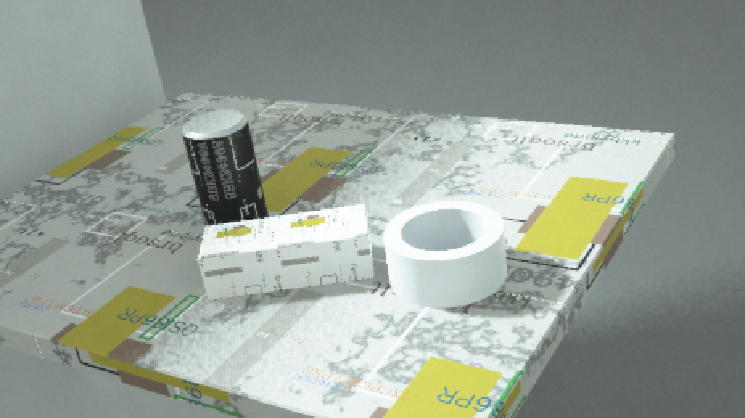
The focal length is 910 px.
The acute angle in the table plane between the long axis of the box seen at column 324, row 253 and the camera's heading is 89 deg.
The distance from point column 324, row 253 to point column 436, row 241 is 108 mm.
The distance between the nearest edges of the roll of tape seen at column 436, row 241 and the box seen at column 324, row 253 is 15 mm.
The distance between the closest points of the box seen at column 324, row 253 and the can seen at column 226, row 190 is 40 mm.
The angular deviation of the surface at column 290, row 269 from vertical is 0 deg.
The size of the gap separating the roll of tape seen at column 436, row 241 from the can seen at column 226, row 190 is 165 mm.
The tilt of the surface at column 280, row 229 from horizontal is 0 deg.
